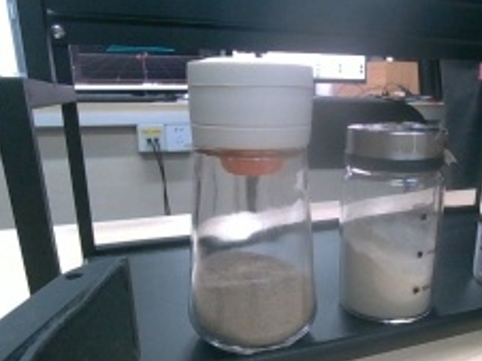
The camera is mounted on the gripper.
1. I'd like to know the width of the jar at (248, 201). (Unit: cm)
Approx. 5.9 centimeters
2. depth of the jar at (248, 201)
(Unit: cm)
Approx. 22.4 centimeters
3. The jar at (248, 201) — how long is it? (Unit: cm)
Approx. 14.3 centimeters
